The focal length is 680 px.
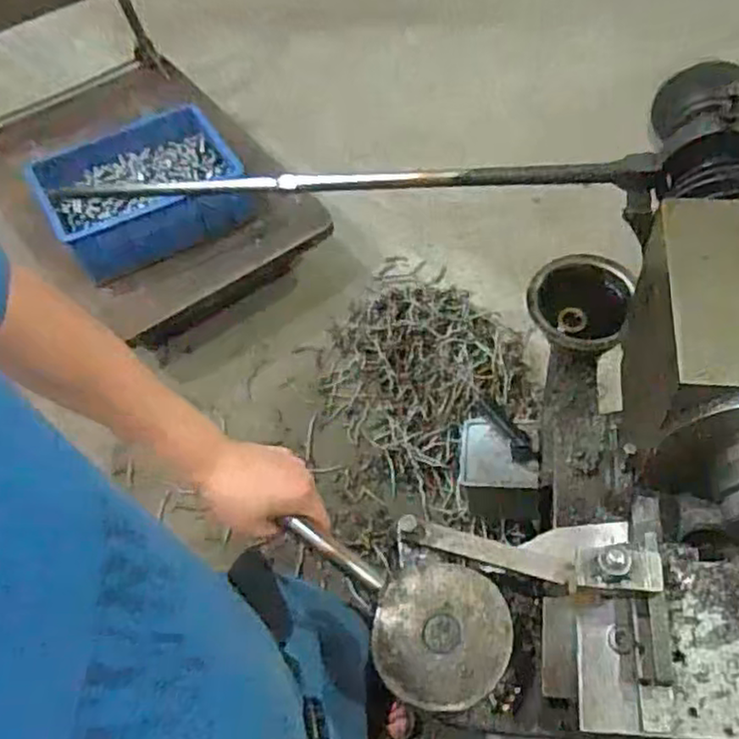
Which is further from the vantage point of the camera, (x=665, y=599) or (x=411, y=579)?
(x=411, y=579)

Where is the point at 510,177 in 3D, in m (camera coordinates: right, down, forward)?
(0.146, -0.190, 0.663)

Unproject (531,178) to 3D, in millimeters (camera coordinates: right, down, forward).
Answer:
(170, -193, 671)

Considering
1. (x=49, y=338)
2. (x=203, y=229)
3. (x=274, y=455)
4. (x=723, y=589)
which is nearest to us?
(x=723, y=589)

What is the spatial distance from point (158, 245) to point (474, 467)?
1.115 metres

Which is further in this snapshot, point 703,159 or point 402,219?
point 402,219

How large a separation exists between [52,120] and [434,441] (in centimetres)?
153.7

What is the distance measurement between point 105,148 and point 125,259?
0.983ft

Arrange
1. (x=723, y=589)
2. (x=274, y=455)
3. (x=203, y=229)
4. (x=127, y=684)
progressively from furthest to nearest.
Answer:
(x=203, y=229), (x=274, y=455), (x=723, y=589), (x=127, y=684)

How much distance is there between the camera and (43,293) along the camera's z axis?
469 millimetres

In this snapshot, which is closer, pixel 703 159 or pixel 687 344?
pixel 687 344

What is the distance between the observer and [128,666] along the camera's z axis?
28.3cm

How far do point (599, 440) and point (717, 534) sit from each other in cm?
19.2

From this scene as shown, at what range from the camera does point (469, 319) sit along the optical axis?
5.193 feet

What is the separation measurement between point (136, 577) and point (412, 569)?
25.8cm

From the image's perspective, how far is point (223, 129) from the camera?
5.932 feet

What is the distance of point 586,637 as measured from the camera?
1.435 ft

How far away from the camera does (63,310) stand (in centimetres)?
47.9

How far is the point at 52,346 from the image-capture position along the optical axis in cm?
48.0

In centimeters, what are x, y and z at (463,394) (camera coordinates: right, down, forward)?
(21.9, 5.5, 146.6)

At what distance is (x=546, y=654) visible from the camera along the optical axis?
0.473 metres

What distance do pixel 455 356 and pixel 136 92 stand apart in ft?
4.313

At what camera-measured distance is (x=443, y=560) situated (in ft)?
1.671
